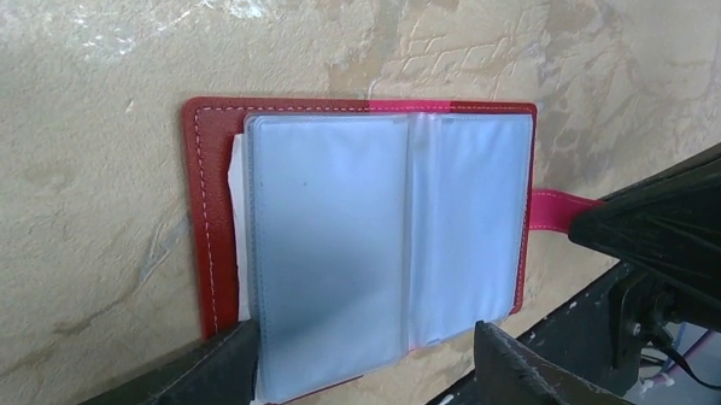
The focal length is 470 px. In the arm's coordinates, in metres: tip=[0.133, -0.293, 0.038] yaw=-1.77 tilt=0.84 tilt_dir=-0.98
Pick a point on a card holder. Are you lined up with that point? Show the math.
Card holder: at (384, 234)
Spot straight below the gripper: (332, 312)
Gap right in the picture ≈ 0.020 m
Gap up in the picture ≈ 0.026 m
Picture right, in the arm's axes = (cos(yaw), sin(yaw)) = (cos(-1.77), sin(-1.77)) = (-0.198, -0.980)
Picture up, in the arm's axes = (-sin(yaw), cos(yaw)) = (0.980, -0.198)
Move = gap right × picture right + gap up × picture up = 0.020 × (-0.198, -0.980) + 0.026 × (0.980, -0.198) = (0.022, -0.025) m
Target = tip + move = (0.133, -0.293) + (0.022, -0.025) = (0.155, -0.318) m
Length of the move = √(0.022² + (-0.025)²) = 0.033 m
Lined up (within 0.02 m)? 0.033 ≥ 0.02, so no
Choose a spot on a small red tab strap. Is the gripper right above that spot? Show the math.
Small red tab strap: at (555, 207)
Spot straight below the gripper: (332, 312)
Gap right in the picture ≈ 0.127 m
Gap up in the picture ≈ 0.024 m
Picture right, in the arm's axes = (cos(yaw), sin(yaw)) = (cos(-1.77), sin(-1.77)) = (-0.198, -0.980)
Picture up, in the arm's axes = (-sin(yaw), cos(yaw)) = (0.980, -0.198)
Move = gap right × picture right + gap up × picture up = 0.127 × (-0.198, -0.980) + 0.024 × (0.980, -0.198) = (-0.002, -0.129) m
Target = tip + move = (0.133, -0.293) + (-0.002, -0.129) = (0.131, -0.422) m
Length of the move = √((-0.002)² + (-0.129)²) = 0.129 m
Lined up (within 0.02 m)? 0.129 ≥ 0.02, so no
